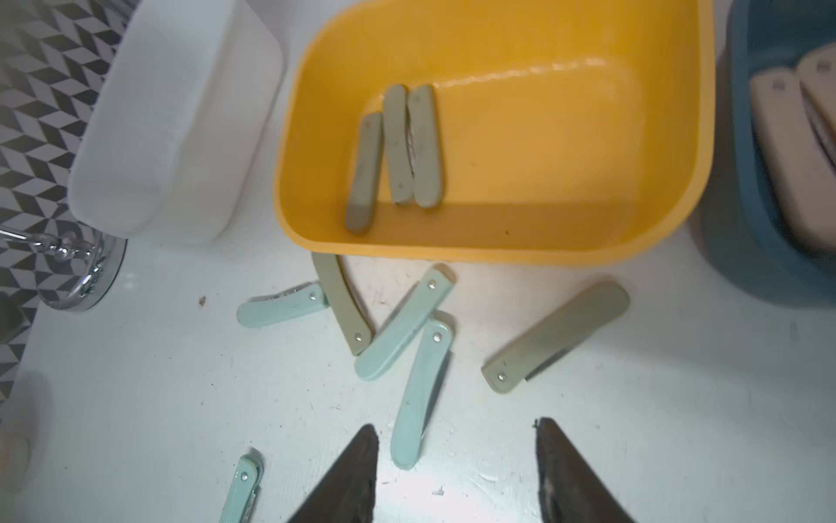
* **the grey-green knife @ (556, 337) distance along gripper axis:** 8 centimeters
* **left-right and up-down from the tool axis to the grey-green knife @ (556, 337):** right 8 centimeters and down 3 centimeters
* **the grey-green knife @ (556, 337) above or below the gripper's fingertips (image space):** above
